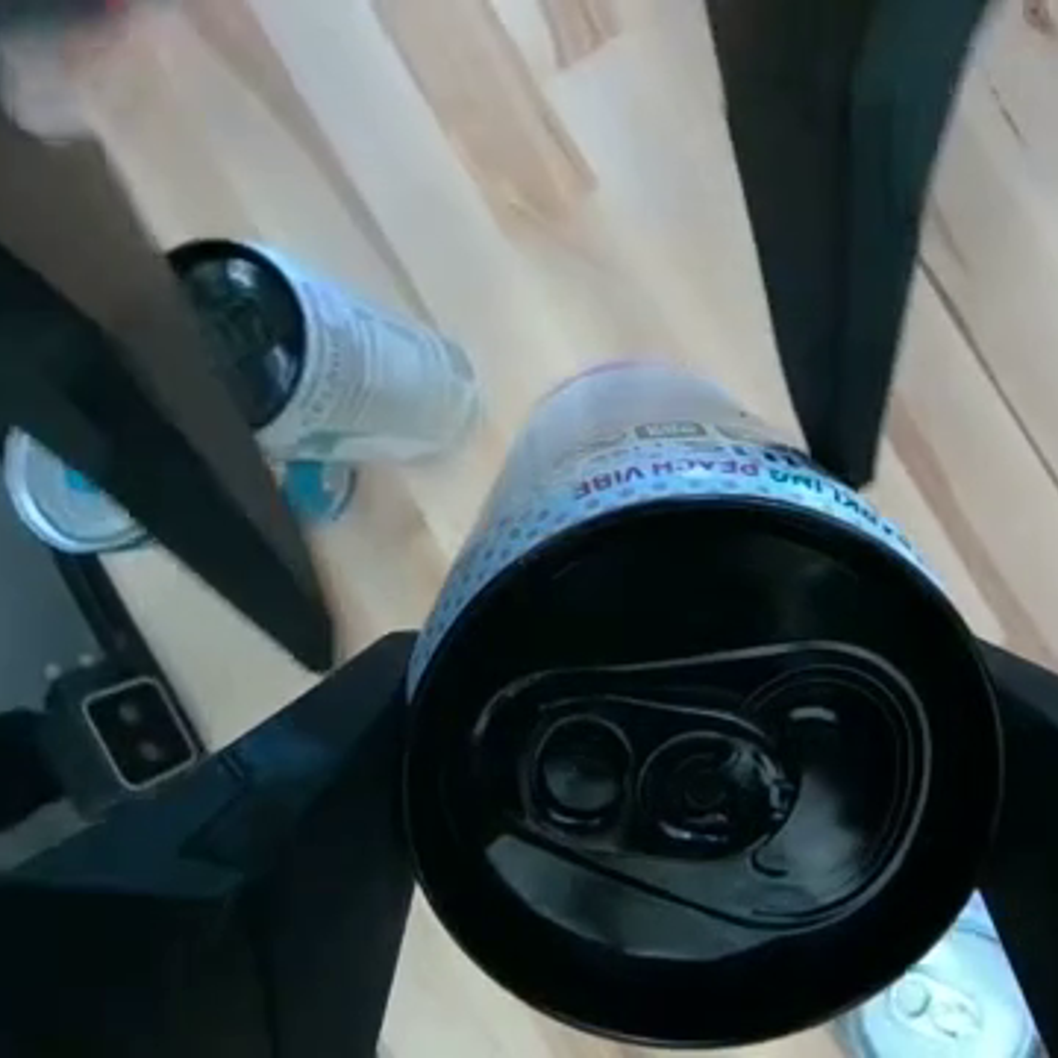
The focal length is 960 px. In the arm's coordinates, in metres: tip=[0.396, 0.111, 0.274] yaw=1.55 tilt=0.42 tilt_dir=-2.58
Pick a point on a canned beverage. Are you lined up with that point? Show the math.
Canned beverage: pixel (683, 733)
Going straight down, the gripper lands at: (712, 687)
Gap right in the image ≈ 0.001 m
Gap up in the image ≈ -0.001 m
Image right, in the arm's axes = (cos(yaw), sin(yaw)) = (cos(1.55), sin(1.55)) = (0.021, 1.000)
Image up, in the arm's axes = (-sin(yaw), cos(yaw)) = (-1.000, 0.021)
Move = gap right × image right + gap up × image up = 0.001 × (0.021, 1.000) + (-0.001) × (-1.000, 0.021) = (0.001, 0.001) m
Target = tip + move = (0.396, 0.111) + (0.001, 0.001) = (0.397, 0.112) m
Distance to move = √(0.001² + 0.001²) = 0.001 m
Lined up (within 0.02 m)? 0.001 < 0.02, so yes
